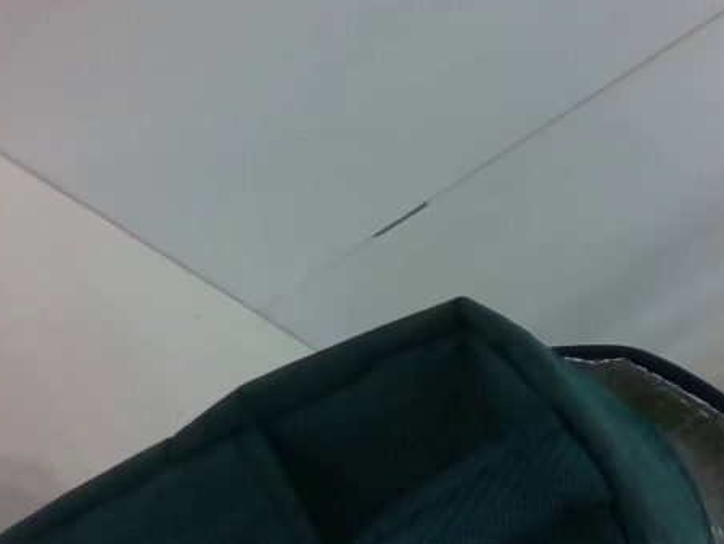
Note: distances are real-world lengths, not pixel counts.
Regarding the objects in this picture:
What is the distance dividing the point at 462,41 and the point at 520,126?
0.384 ft

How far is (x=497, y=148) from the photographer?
0.651 meters

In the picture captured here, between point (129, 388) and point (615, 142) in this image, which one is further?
point (615, 142)

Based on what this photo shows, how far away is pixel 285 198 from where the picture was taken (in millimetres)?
594

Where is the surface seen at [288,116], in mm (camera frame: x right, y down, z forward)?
(-39, -83, 529)

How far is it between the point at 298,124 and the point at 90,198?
0.116m

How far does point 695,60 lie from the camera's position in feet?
2.177

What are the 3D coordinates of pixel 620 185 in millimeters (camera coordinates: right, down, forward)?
(206, -69, 782)

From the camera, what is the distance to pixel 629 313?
3.506 feet

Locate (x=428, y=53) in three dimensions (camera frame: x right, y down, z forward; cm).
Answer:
(3.6, -11.8, 53.5)

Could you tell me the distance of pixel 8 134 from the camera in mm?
454

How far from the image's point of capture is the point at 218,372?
1.868ft

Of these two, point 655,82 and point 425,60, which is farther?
point 655,82

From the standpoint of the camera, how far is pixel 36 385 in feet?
1.238

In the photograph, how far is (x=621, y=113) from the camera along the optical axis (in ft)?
2.243

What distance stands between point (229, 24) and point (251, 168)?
113 millimetres

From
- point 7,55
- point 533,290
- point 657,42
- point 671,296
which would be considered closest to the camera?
point 7,55

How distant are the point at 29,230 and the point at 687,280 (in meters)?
0.794

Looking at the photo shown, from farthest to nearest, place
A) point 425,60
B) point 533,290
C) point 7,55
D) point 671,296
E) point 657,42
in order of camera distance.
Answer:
point 671,296, point 533,290, point 657,42, point 425,60, point 7,55

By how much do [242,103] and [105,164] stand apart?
0.075 m

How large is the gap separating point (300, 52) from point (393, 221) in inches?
8.05

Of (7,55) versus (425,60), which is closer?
(7,55)

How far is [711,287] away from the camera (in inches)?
44.09
